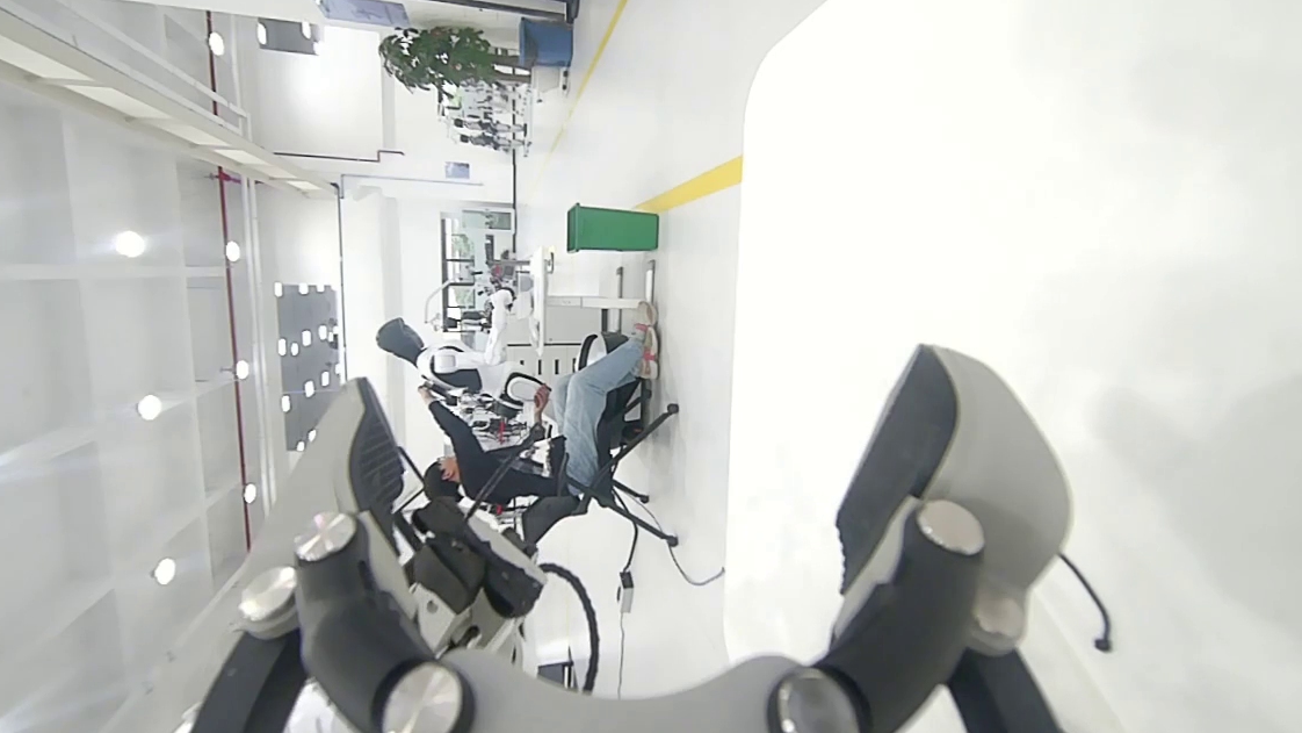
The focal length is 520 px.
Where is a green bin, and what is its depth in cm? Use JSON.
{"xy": [593, 229], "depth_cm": 263.0}
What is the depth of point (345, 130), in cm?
648.6
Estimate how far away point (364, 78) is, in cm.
637.2
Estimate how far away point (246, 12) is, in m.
4.58
